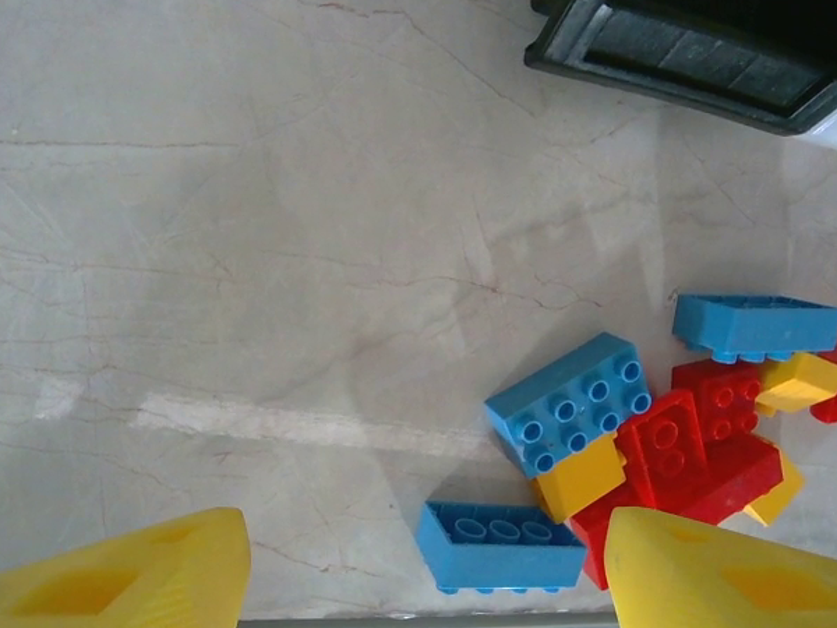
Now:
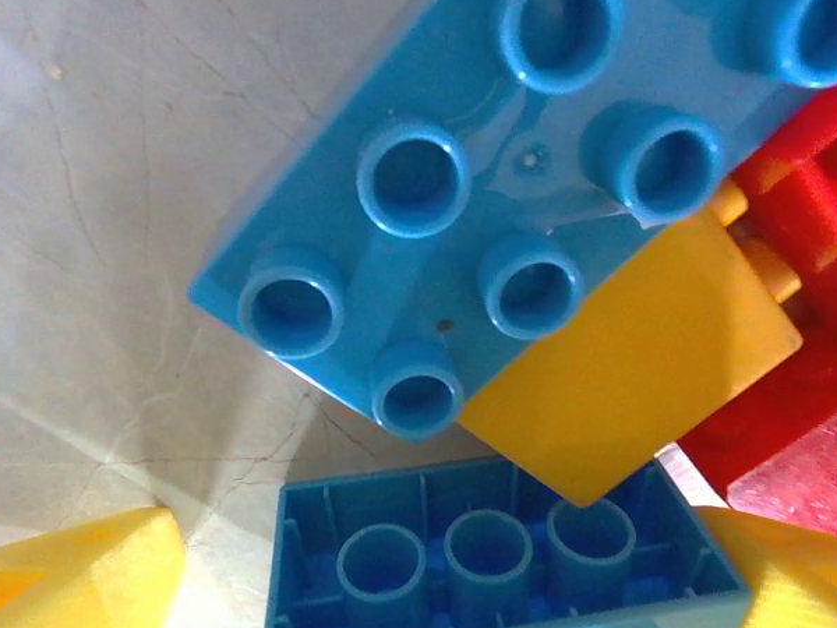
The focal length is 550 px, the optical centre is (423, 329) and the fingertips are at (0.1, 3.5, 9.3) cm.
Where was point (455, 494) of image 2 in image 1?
[487, 514]
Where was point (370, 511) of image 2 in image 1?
[460, 514]
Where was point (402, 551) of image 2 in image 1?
[476, 527]
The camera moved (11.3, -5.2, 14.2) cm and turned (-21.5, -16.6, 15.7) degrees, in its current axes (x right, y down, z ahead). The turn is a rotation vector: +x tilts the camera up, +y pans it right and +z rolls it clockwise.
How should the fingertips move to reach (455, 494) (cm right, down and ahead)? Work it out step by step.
In image 1: (487, 514)
Lens distortion: small
Corrected for the turn = (487, 514) rotated by (21.5, 16.6, -15.7) degrees = (674, 261)
Parallax in y = 261 - 494 = -233 px
Pixels from centre = 261 - 329 = -68 px
Depth = (focal length * move down - pixels from centre * move ahead) / parallax = (550 * (-5.2) - (-68) * 14.2) / (-233) = (-2860 - (-965.6)) / (-233) = -1894.4 / (-233) = 8.1 cm
Right of the camera = (x - centre x) * depth / focal length = (455 - 423) * 8.1 / 550 = 0.5 cm
Down from the camera = (y - centre y) * depth / focal length = (494 - 329) * 8.1 / 550 = 2.4 cm
Offset = (right, down, depth) - fingertips = (0.5, 2.4, 8.1) - (0.1, 3.5, 9.3) = (0.4, -1.1, -1.2) cm
Between the fingers? maybe
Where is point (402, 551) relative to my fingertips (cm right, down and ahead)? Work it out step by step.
In image 1: (476, 527)
Lens distortion: small
Corrected for the turn = (476, 527) rotated by (21.5, 16.6, -15.7) degrees = (664, 276)
Parallax in y = 276 - 551 = -275 px
Pixels from centre = 276 - 329 = -53 px
Depth = (focal length * move down - pixels from centre * move ahead) / parallax = (550 * (-5.2) - (-53) * 14.2) / (-275) = (-2860 - (-752.6)) / (-275) = -2107.4 / (-275) = 7.7 cm
Right of the camera = (x - centre x) * depth / focal length = (402 - 423) * 7.7 / 550 = -0.3 cm
Down from the camera = (y - centre y) * depth / focal length = (551 - 329) * 7.7 / 550 = 3.1 cm
Offset = (right, down, depth) - fingertips = (-0.3, 3.1, 7.7) - (0.1, 3.5, 9.3) = (-0.4, -0.4, -1.6) cm
Between the fingers? maybe
